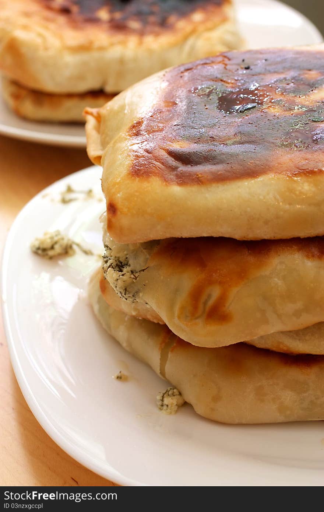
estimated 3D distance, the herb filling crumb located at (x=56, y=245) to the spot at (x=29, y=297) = 0.033 m
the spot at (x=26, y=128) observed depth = 0.538 m
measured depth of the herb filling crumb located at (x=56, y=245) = 0.408 m
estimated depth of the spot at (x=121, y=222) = 0.309 m
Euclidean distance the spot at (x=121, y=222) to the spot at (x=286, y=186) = 0.056 m
